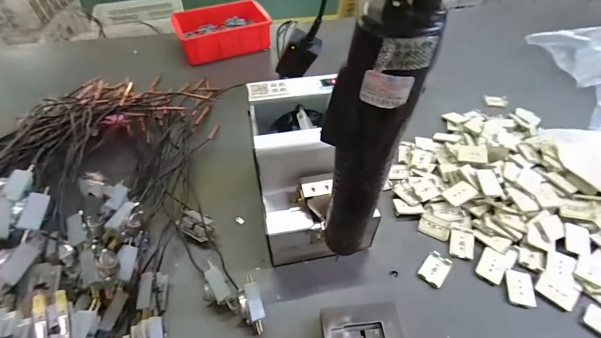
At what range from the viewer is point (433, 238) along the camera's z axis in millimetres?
397

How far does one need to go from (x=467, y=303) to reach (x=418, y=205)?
0.128m

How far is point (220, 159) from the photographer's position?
0.486 metres

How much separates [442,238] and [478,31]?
2.112 metres

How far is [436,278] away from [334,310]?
133 mm

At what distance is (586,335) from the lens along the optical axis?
323mm

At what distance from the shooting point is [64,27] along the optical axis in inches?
71.95

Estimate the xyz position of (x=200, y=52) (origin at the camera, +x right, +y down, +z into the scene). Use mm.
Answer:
(-216, -250, 656)

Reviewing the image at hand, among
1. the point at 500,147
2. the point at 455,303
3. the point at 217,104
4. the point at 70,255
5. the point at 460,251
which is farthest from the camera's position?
the point at 217,104

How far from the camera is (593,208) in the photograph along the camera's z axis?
0.385m

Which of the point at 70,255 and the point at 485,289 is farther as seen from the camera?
the point at 485,289

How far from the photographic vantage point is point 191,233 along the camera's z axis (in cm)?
38.7

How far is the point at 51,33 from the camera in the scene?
5.832 feet

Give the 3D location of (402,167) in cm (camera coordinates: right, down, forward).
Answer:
(15.7, -0.2, 47.0)

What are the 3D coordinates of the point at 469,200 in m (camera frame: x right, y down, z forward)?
(0.224, 0.041, 0.406)

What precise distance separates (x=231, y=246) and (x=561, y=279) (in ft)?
1.279

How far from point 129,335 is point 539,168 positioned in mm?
562

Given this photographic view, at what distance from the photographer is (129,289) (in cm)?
33.0

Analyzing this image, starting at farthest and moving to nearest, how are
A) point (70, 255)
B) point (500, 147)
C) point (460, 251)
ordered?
1. point (500, 147)
2. point (460, 251)
3. point (70, 255)

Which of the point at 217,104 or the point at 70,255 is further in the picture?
the point at 217,104

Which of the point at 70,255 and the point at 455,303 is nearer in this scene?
the point at 70,255

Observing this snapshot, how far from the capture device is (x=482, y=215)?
0.400 metres

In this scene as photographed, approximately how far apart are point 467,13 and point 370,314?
220.0 centimetres
